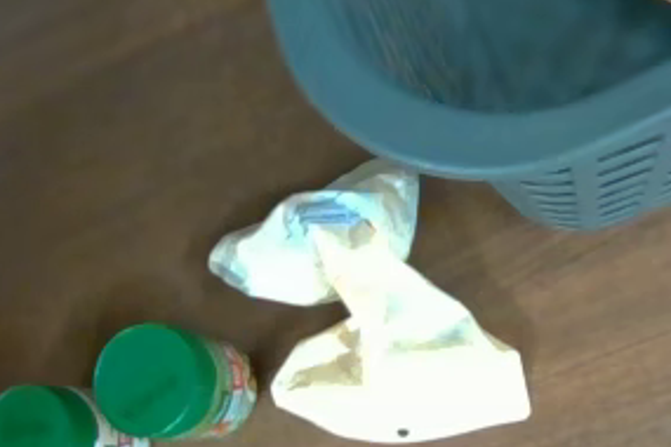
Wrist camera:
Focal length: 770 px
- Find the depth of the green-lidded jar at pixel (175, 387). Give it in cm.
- ~43.0 cm.
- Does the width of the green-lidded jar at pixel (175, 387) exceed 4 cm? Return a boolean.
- True
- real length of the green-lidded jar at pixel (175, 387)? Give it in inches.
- ~3.7 in.
